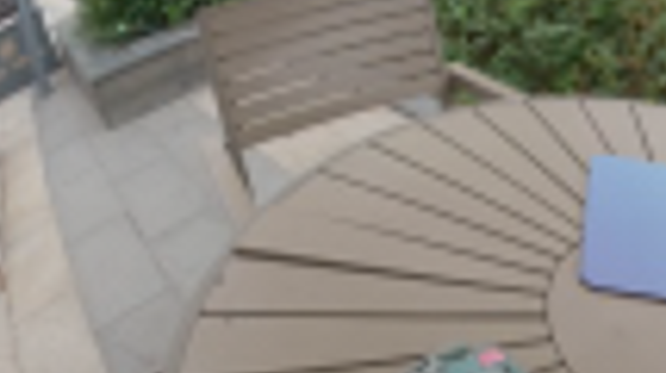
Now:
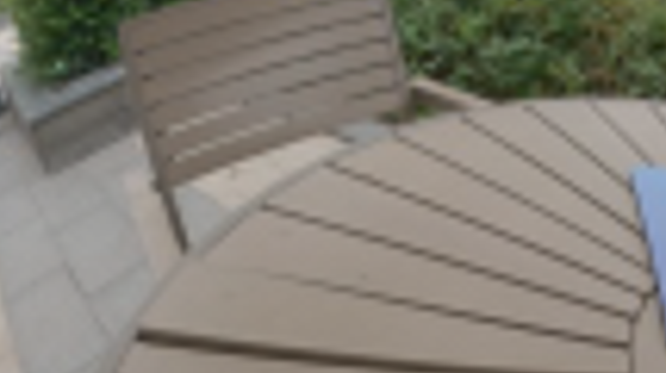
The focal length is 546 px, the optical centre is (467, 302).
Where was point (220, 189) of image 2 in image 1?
[282, 153]
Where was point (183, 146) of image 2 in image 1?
[251, 116]
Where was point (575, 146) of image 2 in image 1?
[556, 137]
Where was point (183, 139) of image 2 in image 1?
[250, 111]
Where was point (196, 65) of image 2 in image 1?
[264, 48]
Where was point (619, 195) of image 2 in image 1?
[577, 176]
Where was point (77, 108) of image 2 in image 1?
[139, 68]
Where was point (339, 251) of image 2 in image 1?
[373, 205]
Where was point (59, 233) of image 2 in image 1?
[120, 183]
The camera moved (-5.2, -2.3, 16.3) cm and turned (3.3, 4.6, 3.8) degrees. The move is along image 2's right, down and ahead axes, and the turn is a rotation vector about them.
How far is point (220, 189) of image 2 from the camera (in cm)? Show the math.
In image 1: (282, 153)
Lens distortion: too large to triangulate
Estimated depth ≈ 189.7 cm
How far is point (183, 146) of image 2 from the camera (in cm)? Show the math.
In image 1: (251, 116)
Lens distortion: too large to triangulate
Estimated depth ≈ 73.8 cm
